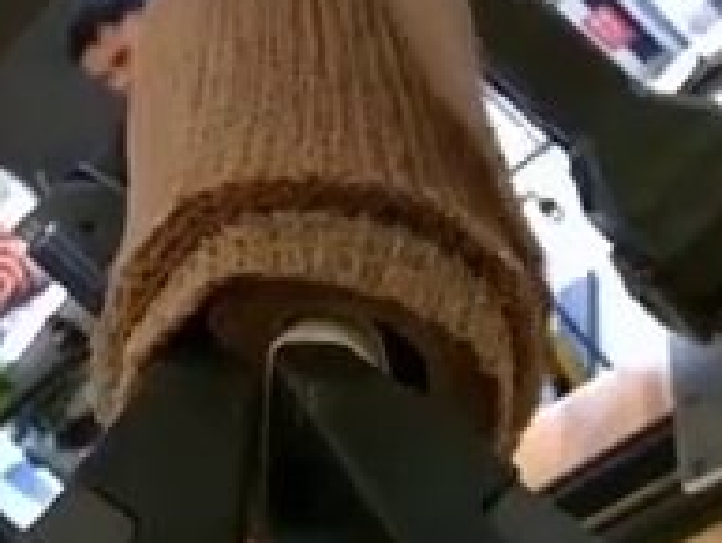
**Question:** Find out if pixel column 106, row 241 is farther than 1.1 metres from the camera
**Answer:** Yes.

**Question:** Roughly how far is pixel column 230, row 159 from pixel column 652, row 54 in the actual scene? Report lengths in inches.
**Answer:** About 128.8 inches.

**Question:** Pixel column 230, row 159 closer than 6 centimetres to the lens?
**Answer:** No.

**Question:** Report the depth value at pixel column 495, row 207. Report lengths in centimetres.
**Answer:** About 12.2 centimetres.

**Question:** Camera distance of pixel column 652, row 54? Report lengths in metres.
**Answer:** About 3.252 metres.

